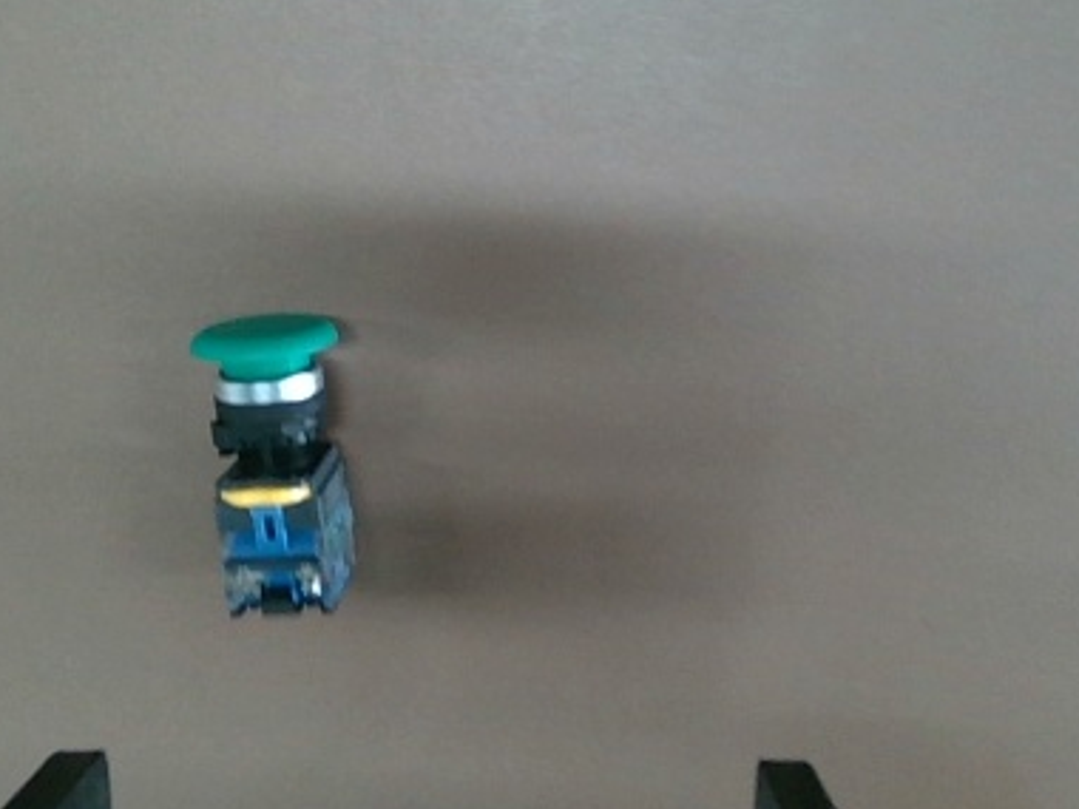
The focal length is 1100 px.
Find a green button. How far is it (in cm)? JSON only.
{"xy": [254, 347], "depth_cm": 28.1}
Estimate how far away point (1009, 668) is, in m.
0.333
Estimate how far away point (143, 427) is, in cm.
32.0
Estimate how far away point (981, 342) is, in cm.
30.8
